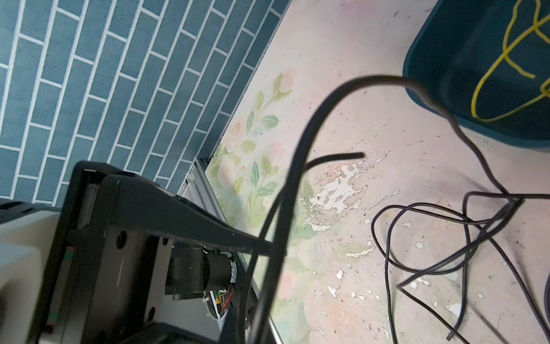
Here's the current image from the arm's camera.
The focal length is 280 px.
deeper object, pixel (13, 137) vs pixel (471, 168) ... pixel (13, 137)
estimated depth of pixel (3, 166) ... 0.515 m
closer to viewer pixel (56, 333) vs pixel (423, 176) ... pixel (56, 333)
